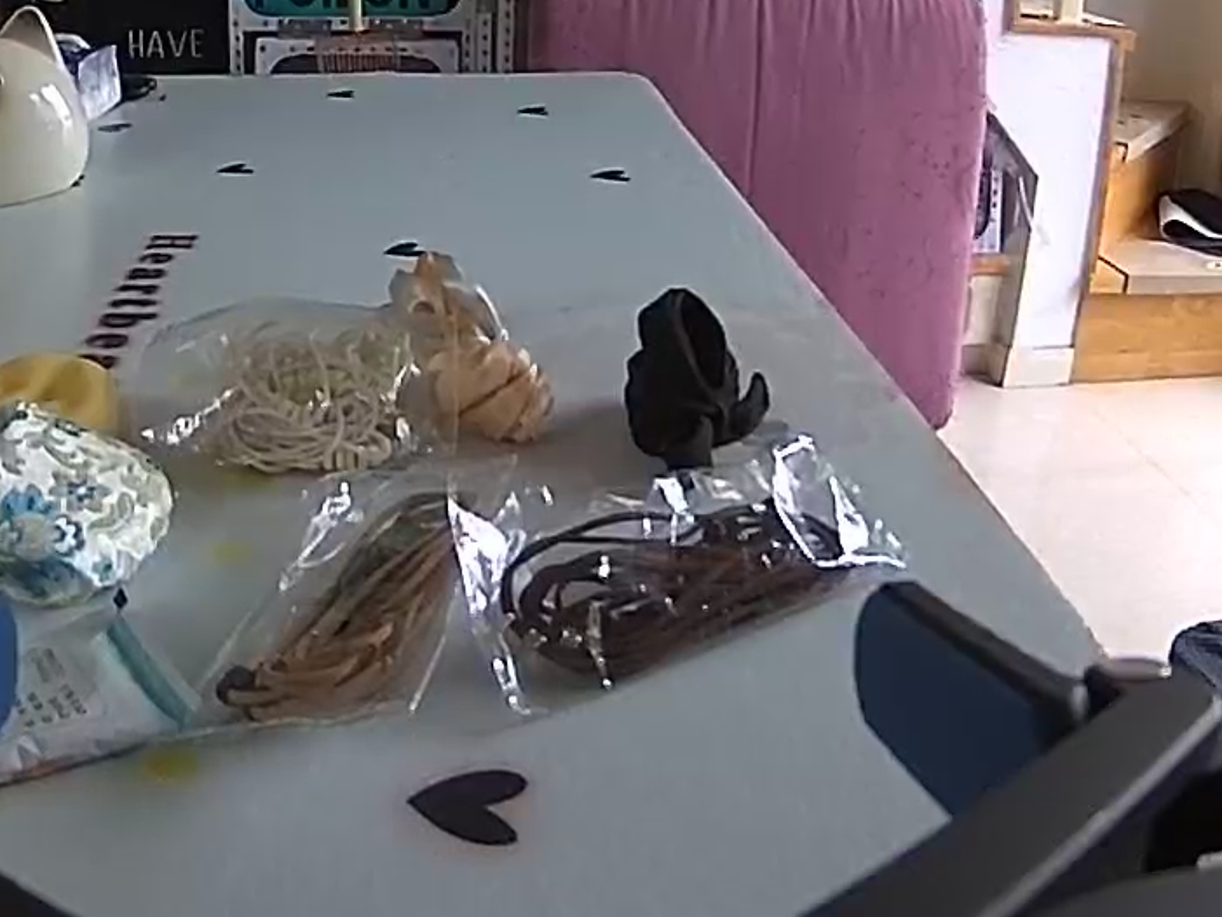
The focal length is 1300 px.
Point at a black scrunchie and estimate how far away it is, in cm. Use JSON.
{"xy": [691, 375], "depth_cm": 47.9}
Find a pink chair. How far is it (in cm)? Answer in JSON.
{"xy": [769, 128], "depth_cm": 196.1}
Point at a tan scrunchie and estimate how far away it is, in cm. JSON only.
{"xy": [482, 363], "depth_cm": 47.8}
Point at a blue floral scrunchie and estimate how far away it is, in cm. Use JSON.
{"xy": [32, 506], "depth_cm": 38.0}
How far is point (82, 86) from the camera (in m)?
1.011
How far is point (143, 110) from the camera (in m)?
1.056
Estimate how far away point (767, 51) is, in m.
1.935
